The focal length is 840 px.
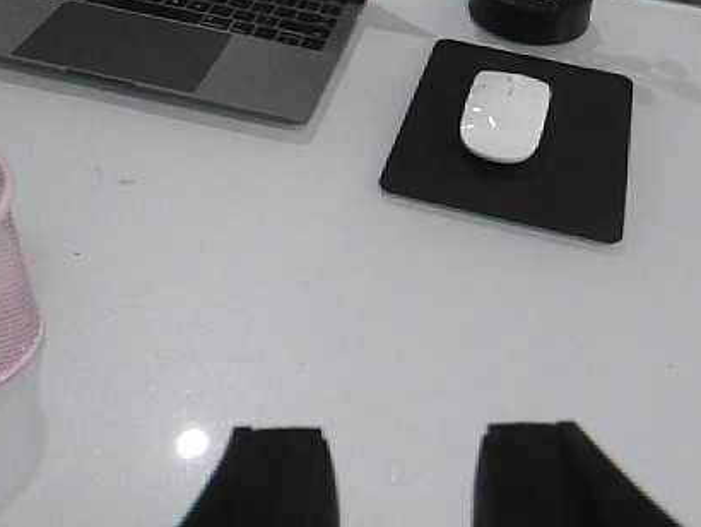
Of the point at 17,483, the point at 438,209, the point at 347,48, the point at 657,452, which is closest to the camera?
the point at 17,483

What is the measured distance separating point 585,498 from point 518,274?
0.429 meters

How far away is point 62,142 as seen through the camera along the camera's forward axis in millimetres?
571

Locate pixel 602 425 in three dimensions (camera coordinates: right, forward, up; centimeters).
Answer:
(13.3, 43.9, -8.5)

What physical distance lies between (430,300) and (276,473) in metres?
0.398

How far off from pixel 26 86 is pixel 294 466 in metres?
0.578

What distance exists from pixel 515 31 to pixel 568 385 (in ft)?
1.187

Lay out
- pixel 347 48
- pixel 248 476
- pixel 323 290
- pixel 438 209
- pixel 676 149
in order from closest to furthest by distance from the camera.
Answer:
pixel 248 476 → pixel 323 290 → pixel 438 209 → pixel 676 149 → pixel 347 48

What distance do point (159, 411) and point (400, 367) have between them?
0.418ft

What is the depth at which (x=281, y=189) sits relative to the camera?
554 millimetres

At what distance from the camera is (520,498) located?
0.315ft

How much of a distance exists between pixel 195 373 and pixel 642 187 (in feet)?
1.100

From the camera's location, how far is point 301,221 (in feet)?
1.752

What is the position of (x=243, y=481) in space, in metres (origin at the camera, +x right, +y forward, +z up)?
(-0.012, 0.098, -0.025)

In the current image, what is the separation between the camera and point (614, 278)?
51.7cm

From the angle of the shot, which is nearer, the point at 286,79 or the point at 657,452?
the point at 657,452

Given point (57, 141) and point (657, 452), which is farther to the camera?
point (57, 141)

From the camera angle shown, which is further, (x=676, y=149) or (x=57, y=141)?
(x=676, y=149)

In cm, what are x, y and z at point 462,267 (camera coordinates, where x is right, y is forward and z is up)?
(6.9, 51.4, -0.3)

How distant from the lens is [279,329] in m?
0.470

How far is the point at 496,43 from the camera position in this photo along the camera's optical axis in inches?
27.88

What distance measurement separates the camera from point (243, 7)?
2.282 ft

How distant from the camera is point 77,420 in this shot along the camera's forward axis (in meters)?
0.421
